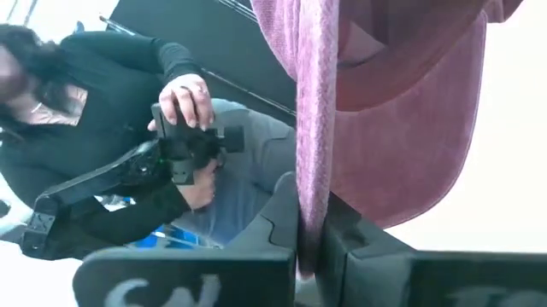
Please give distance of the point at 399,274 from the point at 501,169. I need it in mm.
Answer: Roughly 255 millimeters.
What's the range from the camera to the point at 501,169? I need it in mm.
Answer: Roughly 230 millimeters.
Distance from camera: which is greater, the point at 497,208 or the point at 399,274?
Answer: The point at 497,208.
